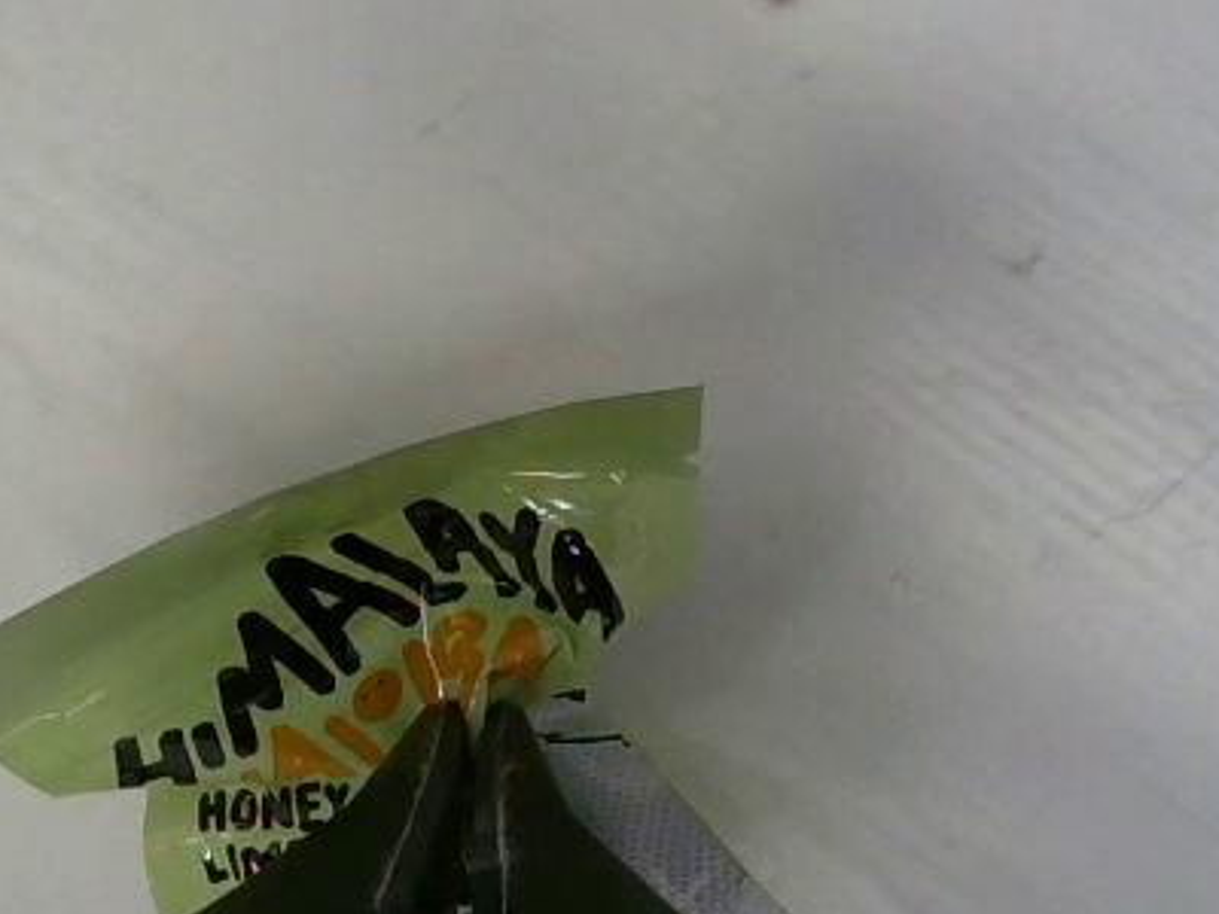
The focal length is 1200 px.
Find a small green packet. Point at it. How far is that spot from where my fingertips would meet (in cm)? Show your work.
Where the fingertips would meet: pixel (474, 733), depth ≈ 14.9 cm
Small green packet: pixel (236, 671), depth ≈ 14.7 cm
Forward = object depth - fingertip depth = 14.7 - 14.9 = -0.2 cm
Right of the fingertips ≈ -2.9 cm
Down from the fingertips ≈ -0.8 cm
Straight-line distance = √(forward² + right² + down²) = √((-0.2)² + (-2.9)² + (-0.8)²) = 3.0 cm
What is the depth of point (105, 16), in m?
0.155
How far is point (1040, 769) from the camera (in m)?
0.153
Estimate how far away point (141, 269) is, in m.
0.162
